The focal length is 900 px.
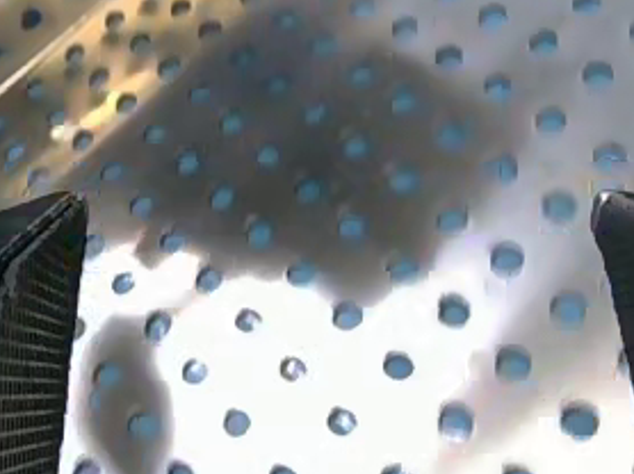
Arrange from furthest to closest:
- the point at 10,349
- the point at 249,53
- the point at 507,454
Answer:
the point at 249,53 → the point at 507,454 → the point at 10,349

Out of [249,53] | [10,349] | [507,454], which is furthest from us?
[249,53]

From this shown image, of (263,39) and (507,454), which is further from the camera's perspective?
(263,39)

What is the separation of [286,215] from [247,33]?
0.180ft

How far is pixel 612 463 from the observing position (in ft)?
0.514

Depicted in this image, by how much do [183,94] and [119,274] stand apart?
0.049 m

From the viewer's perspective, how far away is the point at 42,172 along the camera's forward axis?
21.7 centimetres

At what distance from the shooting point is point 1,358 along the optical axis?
7.1cm

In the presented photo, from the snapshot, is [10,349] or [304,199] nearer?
[10,349]

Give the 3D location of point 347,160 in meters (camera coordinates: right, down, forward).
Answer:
(0.006, -0.017, 0.198)

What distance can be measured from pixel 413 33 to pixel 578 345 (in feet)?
0.277

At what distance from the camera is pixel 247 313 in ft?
0.608

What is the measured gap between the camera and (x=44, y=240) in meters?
0.085

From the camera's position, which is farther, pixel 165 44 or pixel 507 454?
pixel 165 44

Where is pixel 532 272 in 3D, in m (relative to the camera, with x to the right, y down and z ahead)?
(0.040, 0.006, 0.175)

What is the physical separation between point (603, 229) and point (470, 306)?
2.71 inches

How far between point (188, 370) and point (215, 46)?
85 mm

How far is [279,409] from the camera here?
0.174m

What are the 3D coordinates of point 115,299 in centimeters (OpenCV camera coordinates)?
(-4.4, 1.3, 19.4)

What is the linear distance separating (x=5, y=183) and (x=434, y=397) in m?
0.118

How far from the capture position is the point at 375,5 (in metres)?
0.216

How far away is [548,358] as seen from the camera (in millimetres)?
167

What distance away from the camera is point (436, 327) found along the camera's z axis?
17.4cm
